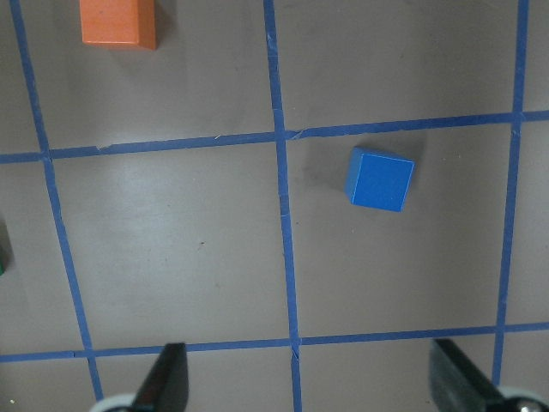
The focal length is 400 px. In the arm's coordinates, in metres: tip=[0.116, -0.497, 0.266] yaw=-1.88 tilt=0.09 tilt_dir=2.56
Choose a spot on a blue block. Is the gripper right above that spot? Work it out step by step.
Blue block: pixel (380, 175)
Going straight down, the gripper lands at: (293, 211)
Error right in the image ≈ 0.079 m
Error up in the image ≈ 0.043 m
Image right, in the arm's axes = (cos(yaw), sin(yaw)) = (cos(-1.88), sin(-1.88)) = (-0.304, -0.953)
Image up, in the arm's axes = (-sin(yaw), cos(yaw)) = (0.953, -0.304)
Move = error right × image right + error up × image up = 0.079 × (-0.304, -0.953) + 0.043 × (0.953, -0.304) = (0.017, -0.088) m
Goal = tip + move = (0.116, -0.497) + (0.017, -0.088) = (0.133, -0.585) m
Length of the move = √(0.017² + (-0.088)²) = 0.090 m
Lined up (within 0.02 m)? 0.090 ≥ 0.02, so no
